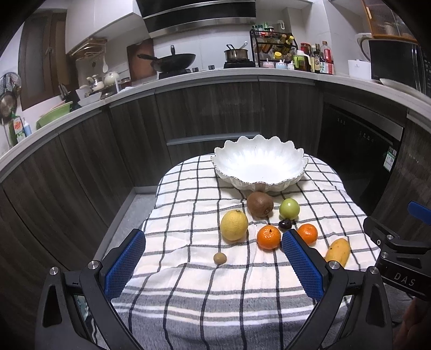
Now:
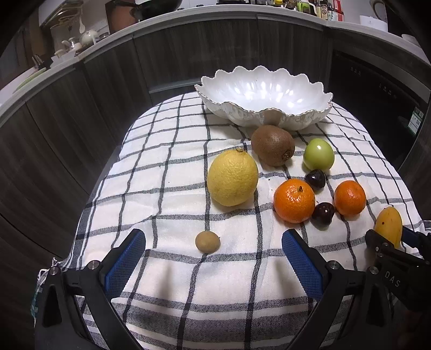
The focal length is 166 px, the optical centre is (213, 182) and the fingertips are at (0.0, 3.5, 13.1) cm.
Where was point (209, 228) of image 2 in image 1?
[220, 252]
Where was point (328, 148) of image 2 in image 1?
[295, 204]
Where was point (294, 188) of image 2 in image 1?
[267, 230]
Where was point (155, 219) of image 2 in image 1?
[189, 246]
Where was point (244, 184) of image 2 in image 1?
[239, 229]
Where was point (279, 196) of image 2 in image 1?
[259, 234]
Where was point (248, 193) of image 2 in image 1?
[242, 233]
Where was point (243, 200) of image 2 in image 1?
[239, 237]
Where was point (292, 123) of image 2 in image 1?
[275, 187]
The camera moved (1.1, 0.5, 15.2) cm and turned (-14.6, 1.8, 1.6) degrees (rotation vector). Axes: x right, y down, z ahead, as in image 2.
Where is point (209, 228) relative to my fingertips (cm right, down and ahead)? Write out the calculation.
In image 1: (220, 252)
Lens distortion: too large to triangulate
Estimated depth ≈ 17.3 cm
Right of the camera = (x − centre x) × depth ÷ focal length = (209 − 213) × 17.3 ÷ 166 = -0.4 cm
Down from the camera = (y − centre y) × depth ÷ focal length = (228 − 182) × 17.3 ÷ 166 = 4.8 cm
Offset = (right, down, depth) − fingertips = (-0.4, 4.8, 17.3) − (0.0, 3.5, 13.1) = (-0.4, 1.3, 4.2) cm
If I closed now, would that point be between the fingertips? no
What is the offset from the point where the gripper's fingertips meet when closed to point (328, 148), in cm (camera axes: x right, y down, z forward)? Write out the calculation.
In image 1: (295, 204)
Lens distortion: too large to triangulate
Estimated depth ≈ 17.9 cm
Right of the camera ≈ 15.3 cm
Down from the camera ≈ -4.6 cm
Offset = (right, down, depth) − fingertips = (15.3, -4.6, 17.9) − (0.0, 3.5, 13.1) = (15.3, -8.1, 4.8) cm
If I closed now, would that point be between the fingertips? no
